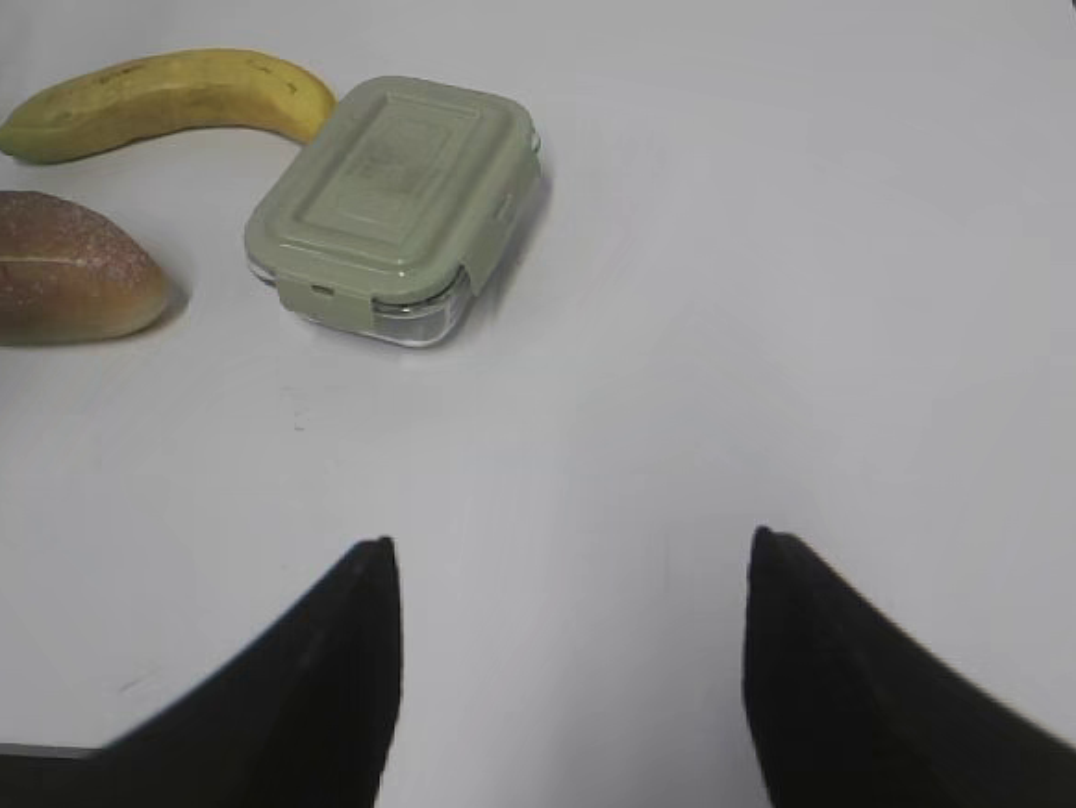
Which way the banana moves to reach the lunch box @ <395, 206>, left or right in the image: right.
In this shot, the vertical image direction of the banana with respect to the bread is up.
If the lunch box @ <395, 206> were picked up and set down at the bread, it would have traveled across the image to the left.
